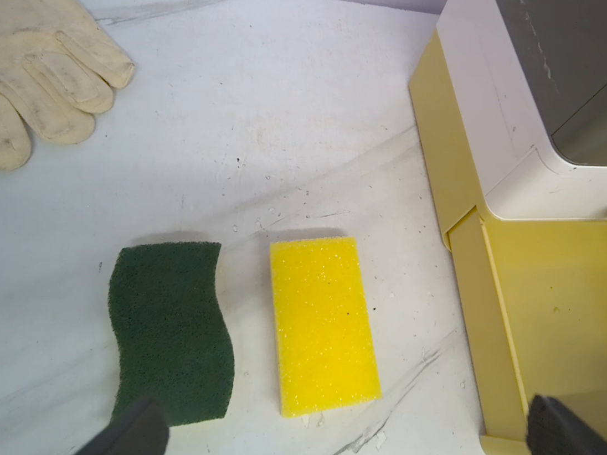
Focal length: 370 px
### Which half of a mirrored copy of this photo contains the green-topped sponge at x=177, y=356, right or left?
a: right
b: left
a

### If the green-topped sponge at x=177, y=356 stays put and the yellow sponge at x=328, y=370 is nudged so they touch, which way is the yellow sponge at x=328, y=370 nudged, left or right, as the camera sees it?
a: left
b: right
a

